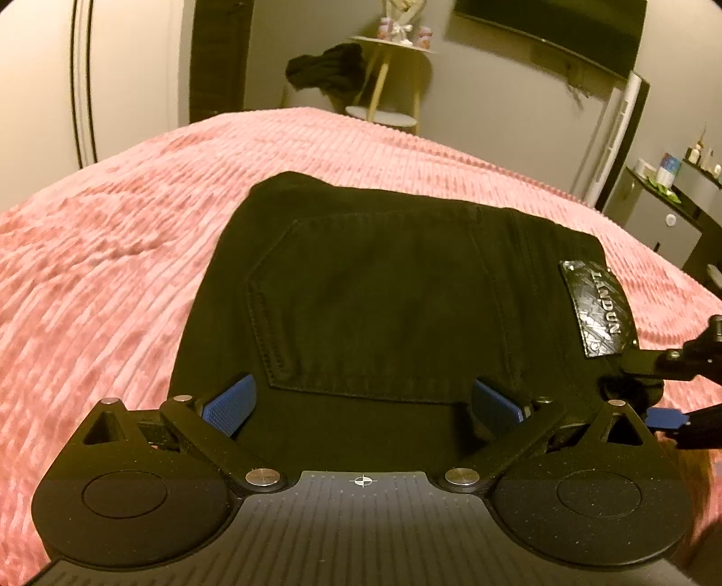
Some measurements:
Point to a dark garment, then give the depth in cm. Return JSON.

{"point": [325, 67], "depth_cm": 160}

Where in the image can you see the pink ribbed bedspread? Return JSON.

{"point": [113, 252]}

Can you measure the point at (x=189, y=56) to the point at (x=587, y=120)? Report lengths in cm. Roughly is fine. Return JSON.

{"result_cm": 208}

